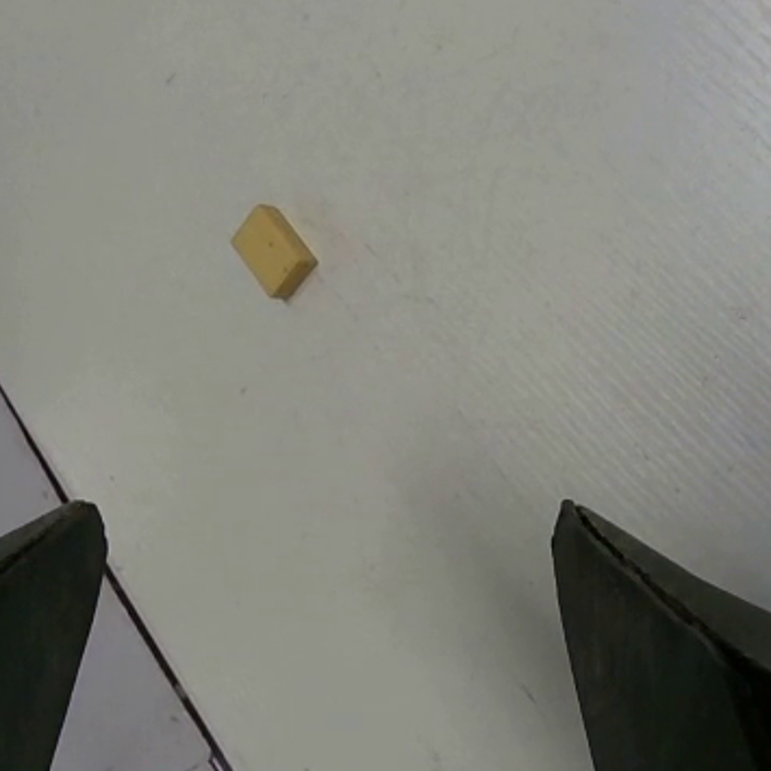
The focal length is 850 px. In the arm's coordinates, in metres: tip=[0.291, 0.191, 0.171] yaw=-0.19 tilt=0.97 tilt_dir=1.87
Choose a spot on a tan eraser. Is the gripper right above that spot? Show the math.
Tan eraser: at (274, 250)
Spot straight below the gripper: (618, 455)
Gap right in the picture ≈ -0.136 m
Gap up in the picture ≈ 0.075 m
Picture right, in the arm's axes = (cos(yaw), sin(yaw)) = (cos(-0.19), sin(-0.19)) = (0.982, -0.189)
Picture up, in the arm's axes = (-sin(yaw), cos(yaw)) = (0.189, 0.982)
Move = gap right × picture right + gap up × picture up = -0.136 × (0.982, -0.189) + 0.075 × (0.189, 0.982) = (-0.119, 0.099) m
New position = tip + move = (0.291, 0.191) + (-0.119, 0.099) = (0.172, 0.290) m
Length of the move = √((-0.119)² + 0.099²) = 0.155 m
Lined up (within 0.02 m)? 0.155 ≥ 0.02, so no
